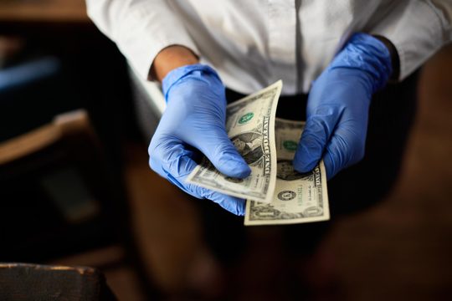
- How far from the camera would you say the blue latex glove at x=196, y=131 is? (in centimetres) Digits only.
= 51.4
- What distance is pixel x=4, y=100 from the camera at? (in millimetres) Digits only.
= 791
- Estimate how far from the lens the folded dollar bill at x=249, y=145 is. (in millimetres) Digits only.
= 537
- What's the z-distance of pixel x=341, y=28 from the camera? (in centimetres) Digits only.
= 53.8
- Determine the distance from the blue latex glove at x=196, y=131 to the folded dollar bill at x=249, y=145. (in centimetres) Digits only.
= 5.0
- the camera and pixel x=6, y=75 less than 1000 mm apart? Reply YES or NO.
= YES
